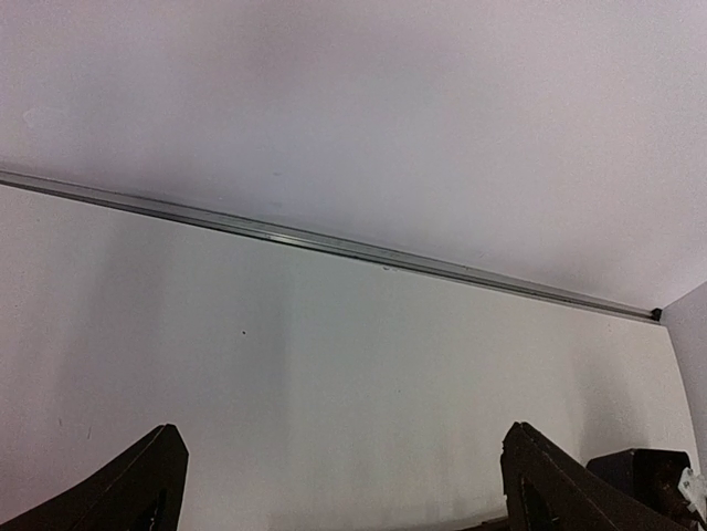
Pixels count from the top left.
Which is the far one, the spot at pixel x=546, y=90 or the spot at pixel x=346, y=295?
the spot at pixel x=346, y=295
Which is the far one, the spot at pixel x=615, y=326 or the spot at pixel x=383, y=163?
the spot at pixel x=615, y=326
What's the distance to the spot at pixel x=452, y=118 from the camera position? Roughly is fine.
25 cm
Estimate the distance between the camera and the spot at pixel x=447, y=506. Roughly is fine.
24 cm
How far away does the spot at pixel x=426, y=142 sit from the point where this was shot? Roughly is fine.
27 cm
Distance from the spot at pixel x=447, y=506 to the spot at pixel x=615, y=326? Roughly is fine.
40 cm
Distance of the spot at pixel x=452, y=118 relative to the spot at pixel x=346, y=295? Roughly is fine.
16 cm
